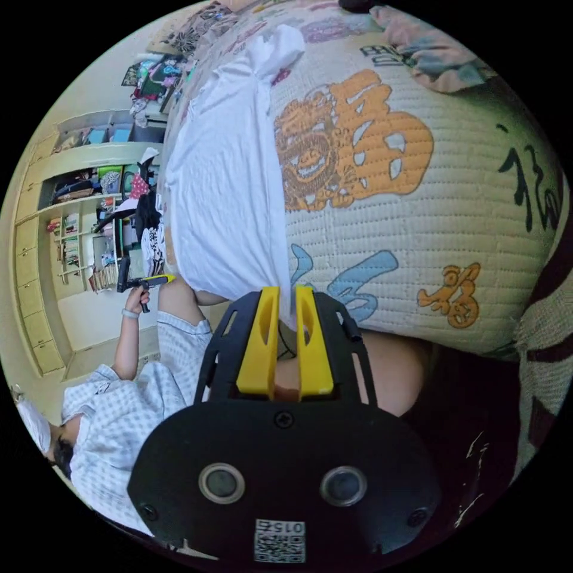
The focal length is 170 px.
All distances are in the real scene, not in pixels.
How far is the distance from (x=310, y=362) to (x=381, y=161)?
0.154m

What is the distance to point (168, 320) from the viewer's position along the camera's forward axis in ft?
1.555

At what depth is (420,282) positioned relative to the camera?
10.5cm

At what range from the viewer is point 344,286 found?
0.503 feet

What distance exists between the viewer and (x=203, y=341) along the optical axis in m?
0.452

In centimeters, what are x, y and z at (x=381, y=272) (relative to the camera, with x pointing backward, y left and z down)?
(-12.6, -7.7, -1.6)

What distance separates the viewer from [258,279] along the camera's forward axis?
0.787 ft

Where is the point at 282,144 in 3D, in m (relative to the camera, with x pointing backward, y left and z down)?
(-0.154, 0.006, -0.173)

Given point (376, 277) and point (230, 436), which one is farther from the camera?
point (376, 277)

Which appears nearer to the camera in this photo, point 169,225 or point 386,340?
point 386,340

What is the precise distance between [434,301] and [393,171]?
106 millimetres

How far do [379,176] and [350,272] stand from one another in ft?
0.283

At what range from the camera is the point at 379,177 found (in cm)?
10.5

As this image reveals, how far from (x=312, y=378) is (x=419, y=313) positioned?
0.358 feet

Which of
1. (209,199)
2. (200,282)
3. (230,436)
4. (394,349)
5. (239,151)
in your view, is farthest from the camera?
(200,282)

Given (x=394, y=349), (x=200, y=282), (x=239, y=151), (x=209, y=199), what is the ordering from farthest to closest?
(x=200, y=282)
(x=209, y=199)
(x=239, y=151)
(x=394, y=349)

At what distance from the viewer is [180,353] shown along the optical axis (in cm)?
40.4

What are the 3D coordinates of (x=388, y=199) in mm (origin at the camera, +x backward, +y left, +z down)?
(-106, -79, -72)

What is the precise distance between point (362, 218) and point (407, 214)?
3.8 cm

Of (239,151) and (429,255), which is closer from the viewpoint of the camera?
(429,255)

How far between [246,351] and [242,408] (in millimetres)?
29

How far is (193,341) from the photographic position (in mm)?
438

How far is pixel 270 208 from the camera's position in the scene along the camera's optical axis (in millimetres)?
189
